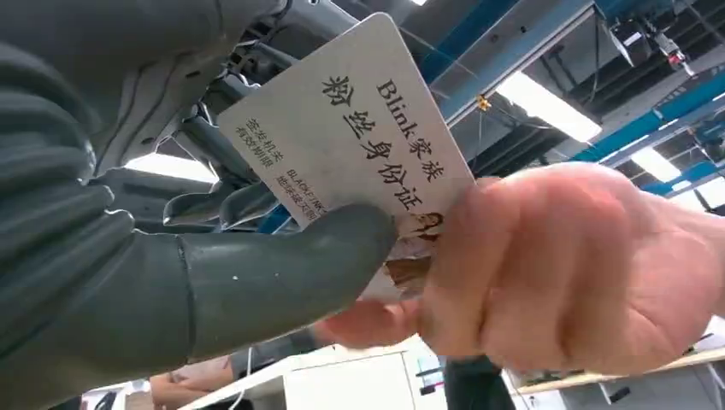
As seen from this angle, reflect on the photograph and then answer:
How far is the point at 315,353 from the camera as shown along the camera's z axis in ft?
1.47

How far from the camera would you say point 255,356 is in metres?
0.50
